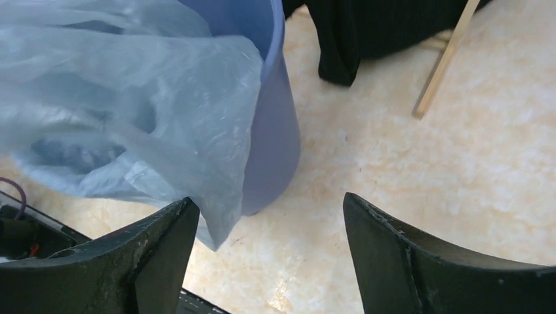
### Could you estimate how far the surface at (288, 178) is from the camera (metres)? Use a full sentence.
The surface at (288, 178) is at a depth of 0.393 m.

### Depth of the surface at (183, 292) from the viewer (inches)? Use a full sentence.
The surface at (183, 292) sits 16.6 in from the camera.

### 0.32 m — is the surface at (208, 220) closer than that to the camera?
yes

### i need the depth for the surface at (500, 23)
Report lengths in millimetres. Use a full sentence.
The distance between the lens and the surface at (500, 23) is 462 mm.

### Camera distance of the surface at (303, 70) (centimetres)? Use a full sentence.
Measured from the camera, the surface at (303, 70) is 51.4 cm away.

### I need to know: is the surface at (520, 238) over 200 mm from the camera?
yes

